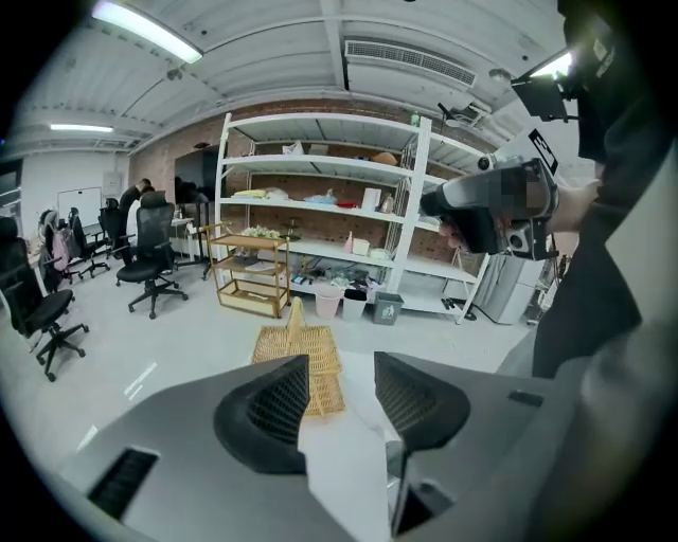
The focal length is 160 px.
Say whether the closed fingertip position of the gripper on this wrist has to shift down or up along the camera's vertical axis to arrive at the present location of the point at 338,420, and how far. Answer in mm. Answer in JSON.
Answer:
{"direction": "down", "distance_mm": 374}

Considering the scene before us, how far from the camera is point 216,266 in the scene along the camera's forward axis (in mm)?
1181

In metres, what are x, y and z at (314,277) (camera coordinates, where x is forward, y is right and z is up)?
(1.827, -0.323, -0.049)

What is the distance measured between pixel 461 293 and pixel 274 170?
10.331 ft

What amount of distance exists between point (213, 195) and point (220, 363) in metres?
1.884

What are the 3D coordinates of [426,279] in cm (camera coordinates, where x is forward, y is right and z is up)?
(211.5, 120.2, -9.0)

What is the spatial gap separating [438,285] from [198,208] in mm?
3622

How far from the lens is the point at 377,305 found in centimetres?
142.0

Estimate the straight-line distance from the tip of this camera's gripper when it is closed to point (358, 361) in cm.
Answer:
56.7

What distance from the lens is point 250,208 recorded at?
196.0 cm

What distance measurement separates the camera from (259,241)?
1.193 meters

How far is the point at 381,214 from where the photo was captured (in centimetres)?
131.5

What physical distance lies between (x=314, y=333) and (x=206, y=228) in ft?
4.344

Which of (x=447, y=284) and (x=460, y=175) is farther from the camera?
(x=447, y=284)

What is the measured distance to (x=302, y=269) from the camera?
6.391 ft

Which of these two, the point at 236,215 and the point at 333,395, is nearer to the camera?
the point at 333,395

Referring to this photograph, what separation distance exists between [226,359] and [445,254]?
8.617ft

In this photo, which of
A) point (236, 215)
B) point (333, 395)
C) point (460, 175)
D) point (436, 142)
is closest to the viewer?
point (333, 395)

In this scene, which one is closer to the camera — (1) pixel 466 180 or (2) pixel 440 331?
(1) pixel 466 180

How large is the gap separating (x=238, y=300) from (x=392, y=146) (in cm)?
227.7

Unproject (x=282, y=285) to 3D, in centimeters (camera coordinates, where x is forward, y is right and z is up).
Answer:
(161.2, -62.7, -12.3)

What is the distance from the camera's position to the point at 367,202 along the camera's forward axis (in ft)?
5.018

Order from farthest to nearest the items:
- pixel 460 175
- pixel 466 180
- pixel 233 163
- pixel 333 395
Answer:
pixel 460 175, pixel 233 163, pixel 333 395, pixel 466 180

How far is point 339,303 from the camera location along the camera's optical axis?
177.3 centimetres

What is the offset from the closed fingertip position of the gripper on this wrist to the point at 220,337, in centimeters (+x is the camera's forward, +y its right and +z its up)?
(90.8, -95.1, -44.2)

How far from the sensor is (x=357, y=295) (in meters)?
1.581

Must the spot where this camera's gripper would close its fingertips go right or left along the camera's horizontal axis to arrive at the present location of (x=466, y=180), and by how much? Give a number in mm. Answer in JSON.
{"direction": "right", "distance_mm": 88}
